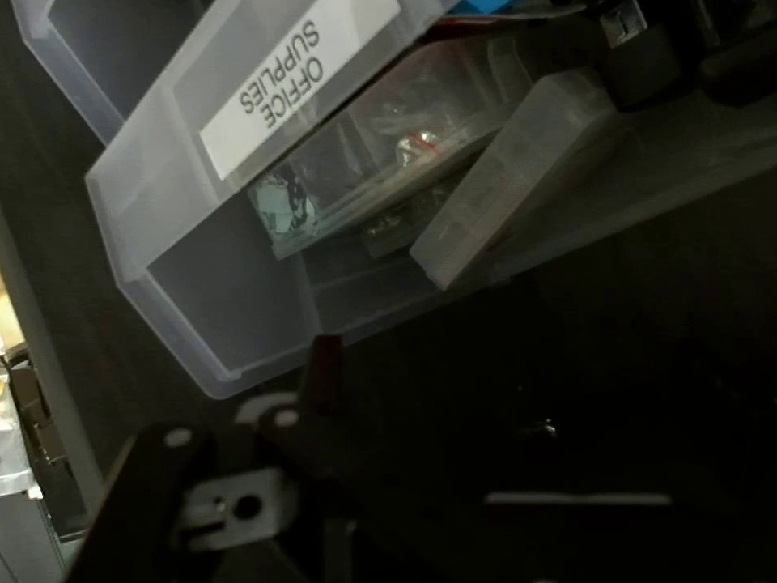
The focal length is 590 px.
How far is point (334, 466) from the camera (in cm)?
9.2
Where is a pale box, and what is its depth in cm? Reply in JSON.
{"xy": [510, 174], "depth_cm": 22.3}
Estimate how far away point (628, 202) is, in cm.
36.0
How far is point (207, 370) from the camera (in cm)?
27.2
